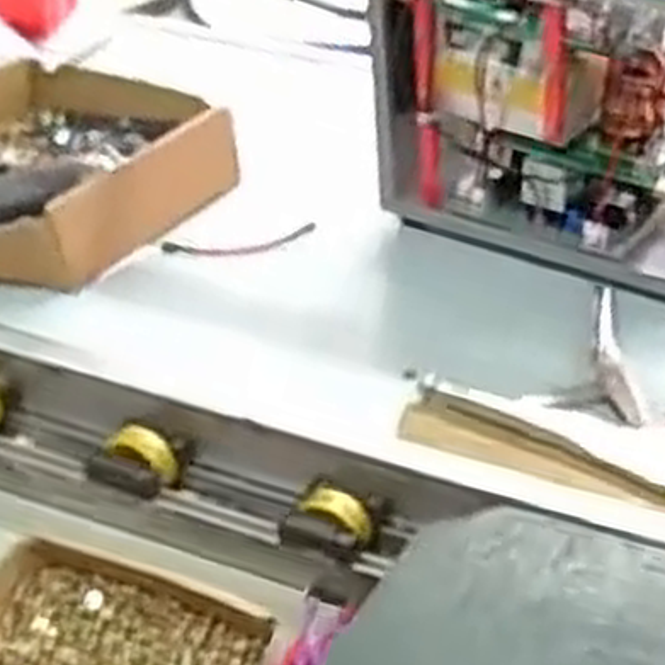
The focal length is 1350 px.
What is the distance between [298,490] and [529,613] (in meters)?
0.218

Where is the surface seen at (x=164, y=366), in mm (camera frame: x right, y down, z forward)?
(-121, 26, 1011)

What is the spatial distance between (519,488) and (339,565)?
0.121 m

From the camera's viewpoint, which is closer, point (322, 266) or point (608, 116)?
point (608, 116)

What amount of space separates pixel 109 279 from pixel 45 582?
274mm

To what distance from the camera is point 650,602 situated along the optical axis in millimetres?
719

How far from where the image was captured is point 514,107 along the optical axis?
1006 mm

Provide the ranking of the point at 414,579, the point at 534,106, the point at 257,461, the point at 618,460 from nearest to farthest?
the point at 414,579 → the point at 618,460 → the point at 257,461 → the point at 534,106

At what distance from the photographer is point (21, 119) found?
4.068ft

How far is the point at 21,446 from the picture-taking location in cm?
97.3

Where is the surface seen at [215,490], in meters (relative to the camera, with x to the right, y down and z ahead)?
(-0.077, 0.105, 0.910)

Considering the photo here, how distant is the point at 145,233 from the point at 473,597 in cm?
45.8

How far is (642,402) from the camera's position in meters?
0.858

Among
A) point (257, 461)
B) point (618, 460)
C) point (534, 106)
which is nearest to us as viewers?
point (618, 460)

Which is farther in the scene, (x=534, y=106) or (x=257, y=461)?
(x=534, y=106)

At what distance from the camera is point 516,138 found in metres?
1.023

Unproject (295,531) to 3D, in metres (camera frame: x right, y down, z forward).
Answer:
(-0.023, 0.125, 0.852)

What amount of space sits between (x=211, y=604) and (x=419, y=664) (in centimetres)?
17.3

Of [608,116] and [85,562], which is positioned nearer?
[85,562]

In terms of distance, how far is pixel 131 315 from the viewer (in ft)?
3.396

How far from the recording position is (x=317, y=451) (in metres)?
0.885

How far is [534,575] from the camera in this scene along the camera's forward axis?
0.741 meters

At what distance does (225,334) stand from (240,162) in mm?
200
